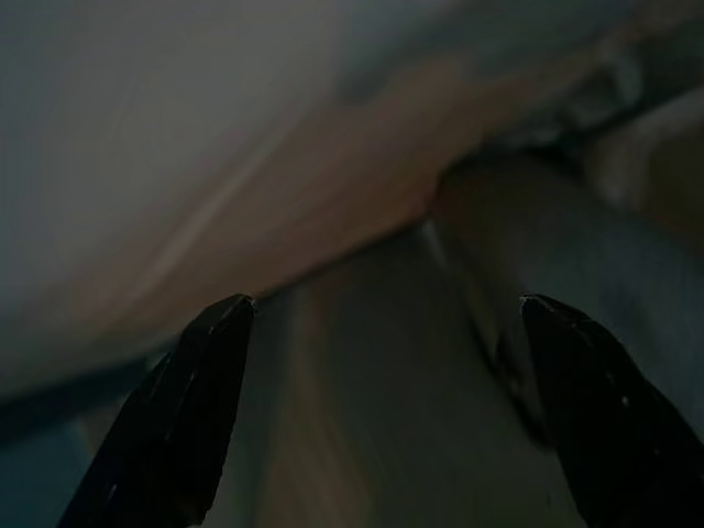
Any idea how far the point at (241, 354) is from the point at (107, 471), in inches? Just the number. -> 1.6
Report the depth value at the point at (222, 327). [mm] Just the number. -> 89
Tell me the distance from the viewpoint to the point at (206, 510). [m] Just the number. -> 0.077
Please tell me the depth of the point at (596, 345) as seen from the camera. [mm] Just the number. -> 83
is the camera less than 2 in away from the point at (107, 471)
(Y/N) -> N
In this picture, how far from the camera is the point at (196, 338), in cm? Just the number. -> 8.3
